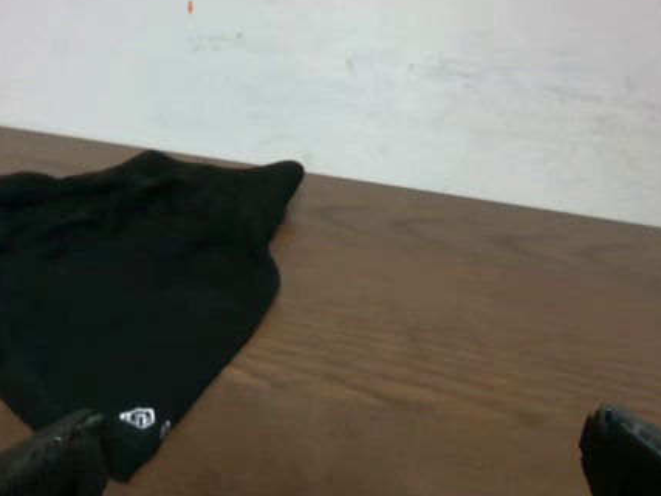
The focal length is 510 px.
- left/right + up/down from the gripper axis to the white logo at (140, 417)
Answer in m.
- left: 0.114 metres / down: 0.128 metres
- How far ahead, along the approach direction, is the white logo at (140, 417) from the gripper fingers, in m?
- about 0.137 metres
